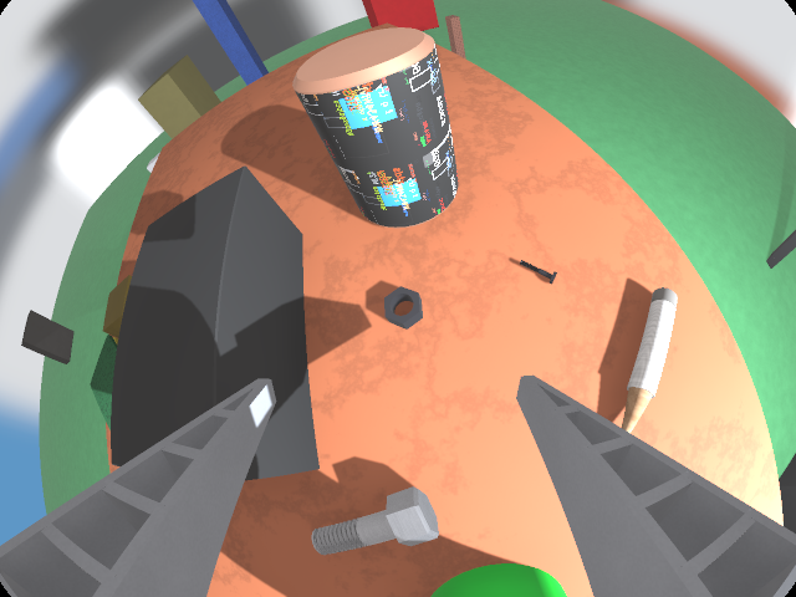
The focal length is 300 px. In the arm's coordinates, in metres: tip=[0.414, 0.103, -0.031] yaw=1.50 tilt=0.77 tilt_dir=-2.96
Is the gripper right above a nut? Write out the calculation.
Nut: at (399, 299)
Where the gripper would land, going straight down: (427, 406)
Gap right in the image ≈ -0.011 m
Gap up in the image ≈ 0.059 m
Image right, in the arm's axes = (cos(yaw), sin(yaw)) = (cos(1.50), sin(1.50)) = (0.071, 0.997)
Image up, in the arm's axes = (-sin(yaw), cos(yaw)) = (-0.997, 0.071)
Move = gap right · image right + gap up · image up = -0.011 · (0.071, 0.997) + 0.059 · (-0.997, 0.071) = (-0.060, -0.007) m
Goal = tip + move = (0.414, 0.103) + (-0.060, -0.007) = (0.354, 0.096) m
Length of the move = √((-0.060)² + (-0.007)²) = 0.060 m
Lined up (within 0.02 m)? 0.060 ≥ 0.02, so no
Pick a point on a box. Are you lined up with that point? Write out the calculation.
Box: at (215, 325)
Where the gripper would land, going straight down: (427, 406)
Gap right in the image ≈ -0.070 m
Gap up in the image ≈ 0.024 m
Image right, in the arm's axes = (cos(yaw), sin(yaw)) = (cos(1.50), sin(1.50)) = (0.071, 0.997)
Image up, in the arm's axes = (-sin(yaw), cos(yaw)) = (-0.997, 0.071)
Move = gap right · image right + gap up · image up = -0.070 · (0.071, 0.997) + 0.024 · (-0.997, 0.071) = (-0.029, -0.068) m
Goal = tip + move = (0.414, 0.103) + (-0.029, -0.068) = (0.385, 0.035) m
Length of the move = √((-0.029)² + (-0.068)²) = 0.074 m
Lined up (within 0.02 m)? 0.074 ≥ 0.02, so no
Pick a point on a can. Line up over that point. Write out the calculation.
Can: at (384, 123)
Where the gripper would land, going straight down: (427, 406)
Gap right in the image ≈ 0.001 m
Gap up in the image ≈ 0.110 m
Image right, in the arm's axes = (cos(yaw), sin(yaw)) = (cos(1.50), sin(1.50)) = (0.071, 0.997)
Image up, in the arm's axes = (-sin(yaw), cos(yaw)) = (-0.997, 0.071)
Move = gap right · image right + gap up · image up = 0.001 · (0.071, 0.997) + 0.110 · (-0.997, 0.071) = (-0.110, 0.009) m
Goal = tip + move = (0.414, 0.103) + (-0.110, 0.009) = (0.304, 0.112) m
Length of the move = √((-0.110)² + 0.009²) = 0.110 m
Already lined up (within 0.02 m)? 0.110 ≥ 0.02, so no
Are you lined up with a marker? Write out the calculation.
Marker: at (651, 356)
Where the gripper would land, going straight down: (427, 406)
Gap right in the image ≈ 0.119 m
Gap up in the image ≈ 0.007 m
Image right, in the arm's axes = (cos(yaw), sin(yaw)) = (cos(1.50), sin(1.50)) = (0.071, 0.997)
Image up, in the arm's axes = (-sin(yaw), cos(yaw)) = (-0.997, 0.071)
Move = gap right · image right + gap up · image up = 0.119 · (0.071, 0.997) + 0.007 · (-0.997, 0.071) = (0.001, 0.119) m
Goal = tip + move = (0.414, 0.103) + (0.001, 0.119) = (0.415, 0.222) m
Length of the move = √(0.001² + 0.119²) = 0.119 m
Lined up (within 0.02 m)? 0.119 ≥ 0.02, so no
